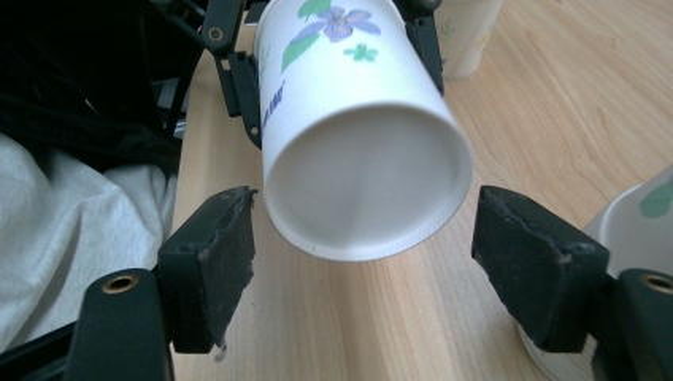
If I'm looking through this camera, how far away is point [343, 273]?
8.9 in
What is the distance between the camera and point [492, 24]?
10.7 in
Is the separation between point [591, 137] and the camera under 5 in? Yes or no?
no
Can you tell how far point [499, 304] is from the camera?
8.0 in
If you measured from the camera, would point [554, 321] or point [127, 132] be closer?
point [554, 321]
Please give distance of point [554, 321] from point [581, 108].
10.9 in
